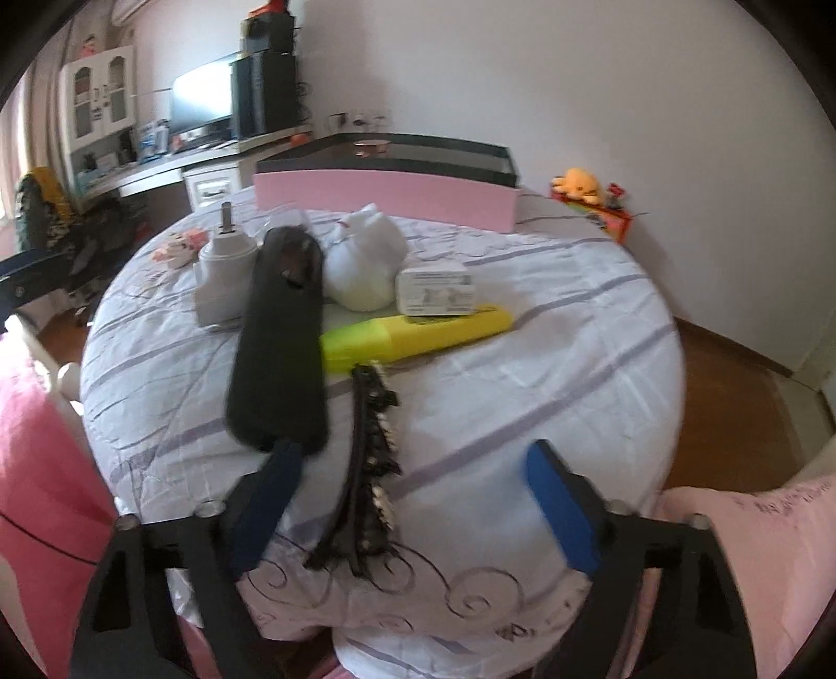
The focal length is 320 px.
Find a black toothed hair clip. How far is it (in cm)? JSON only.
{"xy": [368, 460], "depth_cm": 11.0}
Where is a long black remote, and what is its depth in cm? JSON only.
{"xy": [279, 344], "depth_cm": 12.9}
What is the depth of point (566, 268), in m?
0.235
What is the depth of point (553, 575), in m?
0.089
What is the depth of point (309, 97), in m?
1.046
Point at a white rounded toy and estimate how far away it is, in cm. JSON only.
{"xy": [365, 260], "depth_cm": 16.0}
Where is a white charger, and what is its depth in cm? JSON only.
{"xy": [436, 288], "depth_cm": 15.6}
